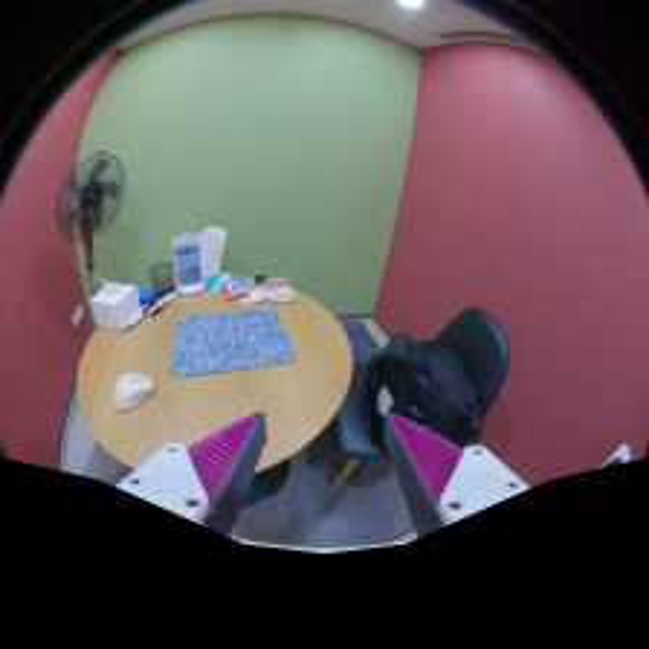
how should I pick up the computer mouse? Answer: Grip it gently across its sides from above and lift straight up, without pressing the buttons.
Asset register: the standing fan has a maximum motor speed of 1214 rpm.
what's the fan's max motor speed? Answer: The fan's maximum motor speed is 1214 rpm.
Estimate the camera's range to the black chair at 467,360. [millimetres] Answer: 822 millimetres
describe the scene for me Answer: A fisheye view from a two-jaw gripper shows a small room with green and red walls, a round wooden table with a patterned mat and assorted items on it, a standing fan, and a dark chair holding a black backpack.
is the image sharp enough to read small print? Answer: No, it's low-res and a bit soft, so small text isn't legible.
